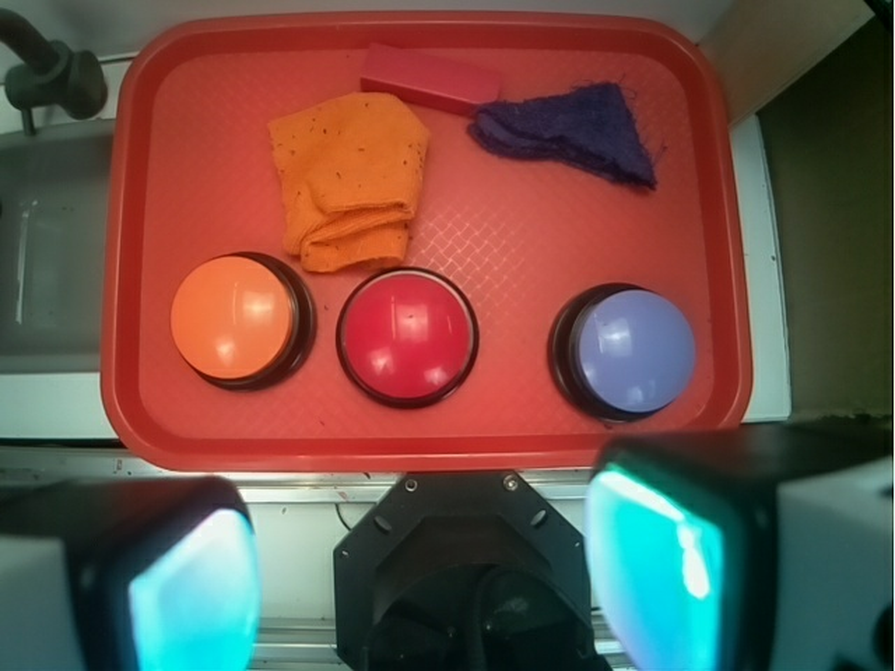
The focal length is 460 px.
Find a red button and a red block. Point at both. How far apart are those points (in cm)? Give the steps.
Red button: at (409, 336), depth ≈ 27.2 cm
Red block: at (430, 78), depth ≈ 29.9 cm
Offset in the image plane ≈ 17.1 cm
Depth offset = 29.9 - 27.2 = 2.7 cm
Distance = √(offset in the image plane² + depth offset²) = √(17.1² + 2.7²) = 17.3 cm
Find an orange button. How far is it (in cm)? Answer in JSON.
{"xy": [239, 319], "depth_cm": 27.1}
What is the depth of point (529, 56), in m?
0.312
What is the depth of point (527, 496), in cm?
27.5
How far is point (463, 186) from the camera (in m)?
0.304
